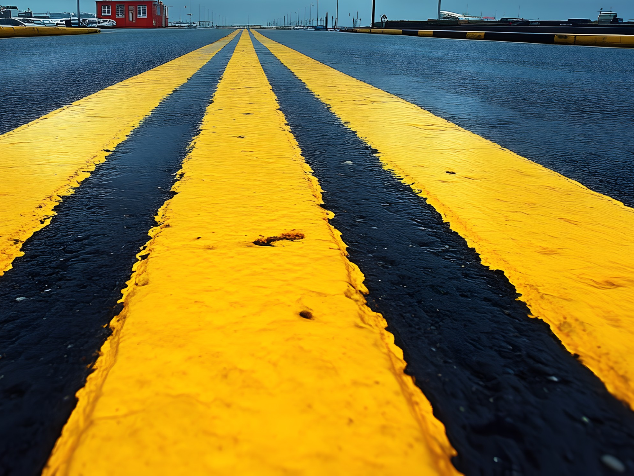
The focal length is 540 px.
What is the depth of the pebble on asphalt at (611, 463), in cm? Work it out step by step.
Edges: (602, 455), (625, 471)
Real span ≈ 3.5 cm
Span in the image = sqrt((625 - 602)^2 + (471 - 455)^2) = 28 px
Distance = focal length * real span / span in the image = 540 * 3.5 / 28 = 67.5 cm
